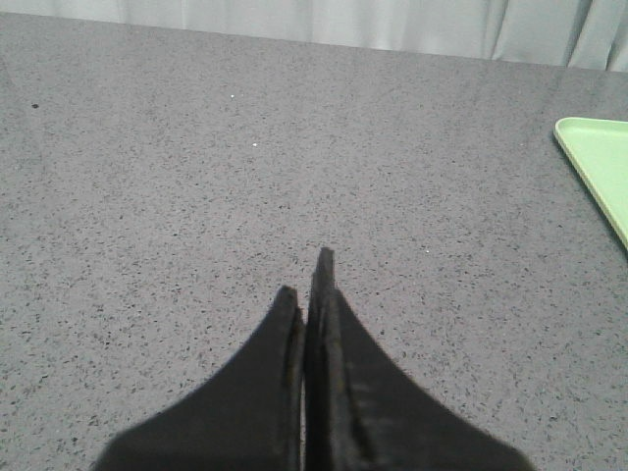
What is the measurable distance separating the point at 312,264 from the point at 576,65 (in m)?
0.56

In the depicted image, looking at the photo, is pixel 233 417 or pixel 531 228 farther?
pixel 531 228

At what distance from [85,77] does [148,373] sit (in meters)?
0.41

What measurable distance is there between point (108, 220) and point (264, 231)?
12.2 cm

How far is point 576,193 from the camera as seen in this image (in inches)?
17.85

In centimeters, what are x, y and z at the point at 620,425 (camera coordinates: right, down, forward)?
(17.8, 12.3, 28.1)

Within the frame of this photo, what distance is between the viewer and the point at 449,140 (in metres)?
0.51

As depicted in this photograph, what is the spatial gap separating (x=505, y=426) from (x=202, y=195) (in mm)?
281

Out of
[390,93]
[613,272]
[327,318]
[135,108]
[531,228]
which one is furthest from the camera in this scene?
[390,93]

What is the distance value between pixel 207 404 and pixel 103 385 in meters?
0.24

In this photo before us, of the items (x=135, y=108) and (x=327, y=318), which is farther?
(x=135, y=108)

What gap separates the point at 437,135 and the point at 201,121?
25.0 cm

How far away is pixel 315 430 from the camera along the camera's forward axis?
0.09 metres

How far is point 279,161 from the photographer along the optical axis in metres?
0.46

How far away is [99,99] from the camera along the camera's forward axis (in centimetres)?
52.0

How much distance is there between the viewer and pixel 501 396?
0.29m

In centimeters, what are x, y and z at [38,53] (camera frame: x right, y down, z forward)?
(-33.8, -19.6, 59.4)

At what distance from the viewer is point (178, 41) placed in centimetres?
65.4

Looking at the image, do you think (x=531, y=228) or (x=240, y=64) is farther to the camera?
(x=240, y=64)

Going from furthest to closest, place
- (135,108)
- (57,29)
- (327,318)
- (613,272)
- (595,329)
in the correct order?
(57,29), (135,108), (613,272), (595,329), (327,318)

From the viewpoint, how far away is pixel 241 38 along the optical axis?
0.68 m

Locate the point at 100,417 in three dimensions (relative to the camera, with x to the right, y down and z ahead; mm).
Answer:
(-116, 110, 262)

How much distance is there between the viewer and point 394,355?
0.30m
